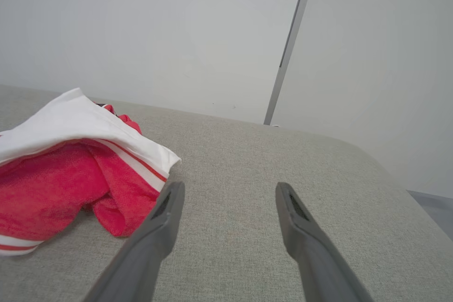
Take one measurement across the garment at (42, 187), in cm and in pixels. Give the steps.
True span ≈ 14.1 cm
Opposite edges: (3, 254), (92, 102)
Span in pixels = √((92 - 3)² + (254 - 102)²) = 176 px
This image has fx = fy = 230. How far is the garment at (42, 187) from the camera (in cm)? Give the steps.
Depth = focal length · true span / span in pixels = 230 · 14.1 / 176 = 18.4 cm
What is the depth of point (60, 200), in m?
0.172
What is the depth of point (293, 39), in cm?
60.2
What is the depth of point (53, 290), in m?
0.160
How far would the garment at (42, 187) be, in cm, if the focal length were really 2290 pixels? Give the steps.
Depth = focal length · true span / span in pixels = 2290 · 14.1 / 176 = 183.5 cm
